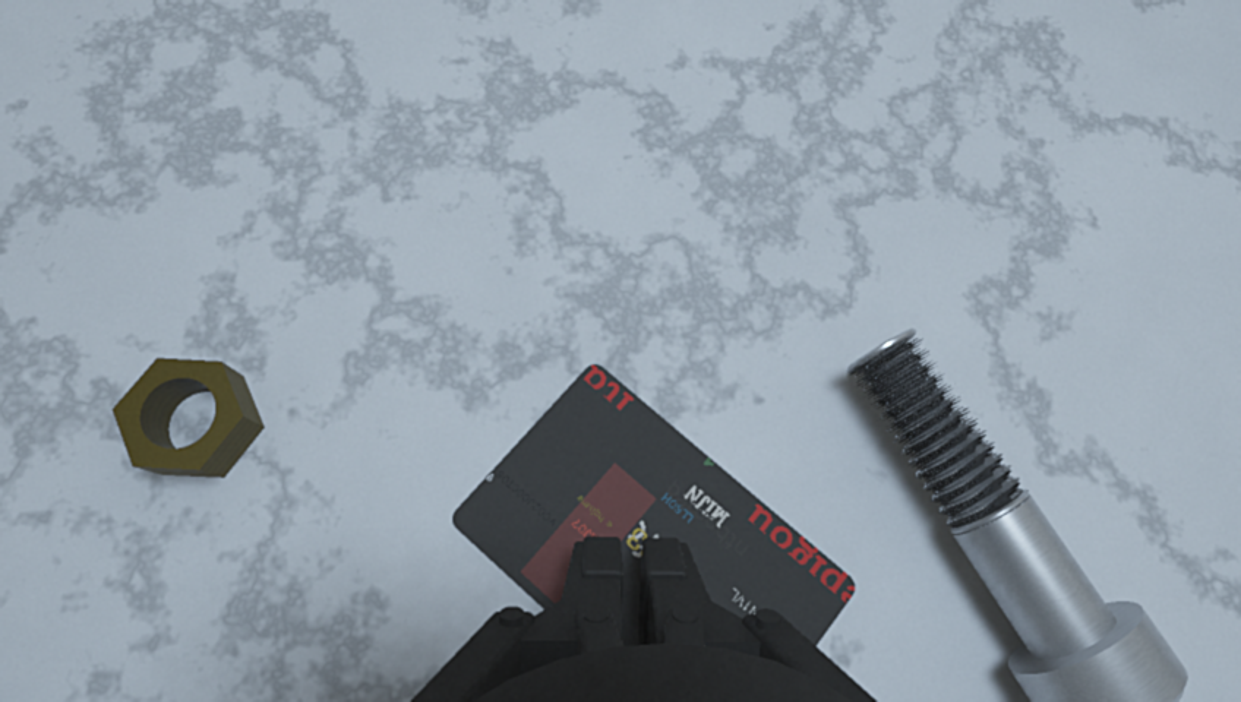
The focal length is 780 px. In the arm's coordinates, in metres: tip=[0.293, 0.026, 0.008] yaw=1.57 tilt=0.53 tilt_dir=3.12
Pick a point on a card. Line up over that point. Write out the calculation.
Card: at (634, 495)
Where the gripper would land: (626, 587)
Error right in the image: about 0.002 m
Error up in the image: about 0.022 m
Image right, in the arm's axes = (cos(yaw), sin(yaw)) = (cos(1.57), sin(1.57)) = (0.001, 1.000)
Image up, in the arm's axes = (-sin(yaw), cos(yaw)) = (-1.000, 0.001)
Move = error right * image right + error up * image up = 0.002 * (0.001, 1.000) + 0.022 * (-1.000, 0.001) = (-0.022, 0.002) m
Goal = tip + move = (0.293, 0.026) + (-0.022, 0.002) = (0.271, 0.028) m
Length of the move = sqrt((-0.022)^2 + 0.002^2) = 0.022 m
Already lined up (within 0.02 m)? 0.022 >= 0.02, so no
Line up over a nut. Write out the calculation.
Nut: at (160, 405)
Where the gripper would land: (626, 587)
Error right in the image: about -0.113 m
Error up in the image: about 0.040 m
Image right, in the arm's axes = (cos(yaw), sin(yaw)) = (cos(1.57), sin(1.57)) = (0.001, 1.000)
Image up, in the arm's axes = (-sin(yaw), cos(yaw)) = (-1.000, 0.001)
Move = error right * image right + error up * image up = -0.113 * (0.001, 1.000) + 0.040 * (-1.000, 0.001) = (-0.040, -0.113) m
Goal = tip + move = (0.293, 0.026) + (-0.040, -0.113) = (0.253, -0.087) m
Length of the move = sqrt((-0.040)^2 + (-0.113)^2) = 0.120 m
Already lined up (within 0.02 m)? 0.120 >= 0.02, so no
